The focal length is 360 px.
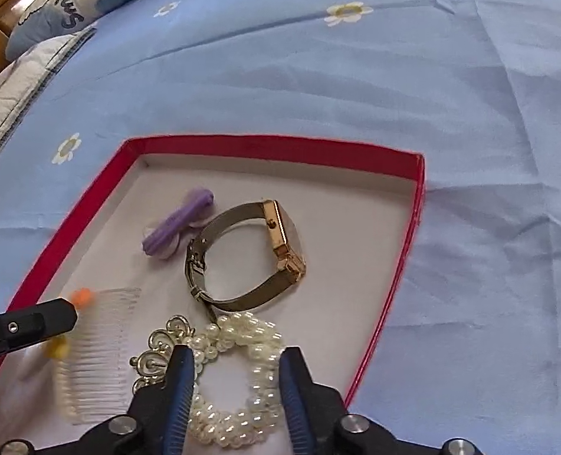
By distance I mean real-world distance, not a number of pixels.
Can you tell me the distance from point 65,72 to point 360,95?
578mm

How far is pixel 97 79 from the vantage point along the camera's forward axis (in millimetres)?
431

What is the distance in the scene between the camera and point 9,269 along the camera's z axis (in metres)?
0.260

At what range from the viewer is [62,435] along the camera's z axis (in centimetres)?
14.9

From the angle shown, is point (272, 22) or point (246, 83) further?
point (272, 22)

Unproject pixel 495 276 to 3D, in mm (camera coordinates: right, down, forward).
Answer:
(93, 18, 136)

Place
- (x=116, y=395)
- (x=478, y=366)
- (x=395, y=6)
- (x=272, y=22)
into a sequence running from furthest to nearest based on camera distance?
(x=272, y=22) > (x=395, y=6) > (x=116, y=395) > (x=478, y=366)

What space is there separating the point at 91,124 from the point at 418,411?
394mm

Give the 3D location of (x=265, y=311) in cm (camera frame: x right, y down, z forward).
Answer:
(-0.7, 3.8, 16.1)

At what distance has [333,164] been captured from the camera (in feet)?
0.605

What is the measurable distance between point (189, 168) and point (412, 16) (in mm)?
226

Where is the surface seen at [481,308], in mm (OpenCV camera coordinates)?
(84, 31, 130)

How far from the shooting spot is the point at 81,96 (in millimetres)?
420

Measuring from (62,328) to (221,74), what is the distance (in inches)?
9.57

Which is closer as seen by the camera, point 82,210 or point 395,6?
point 82,210

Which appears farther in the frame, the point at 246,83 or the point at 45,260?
the point at 246,83

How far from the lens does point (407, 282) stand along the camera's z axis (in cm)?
14.8

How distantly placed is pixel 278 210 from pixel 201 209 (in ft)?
0.177

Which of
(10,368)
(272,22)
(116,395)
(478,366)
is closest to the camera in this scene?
(478,366)

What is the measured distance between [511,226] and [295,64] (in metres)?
0.198

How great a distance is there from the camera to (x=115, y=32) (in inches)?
21.38

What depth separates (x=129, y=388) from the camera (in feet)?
0.516

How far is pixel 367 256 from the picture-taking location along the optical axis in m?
0.161
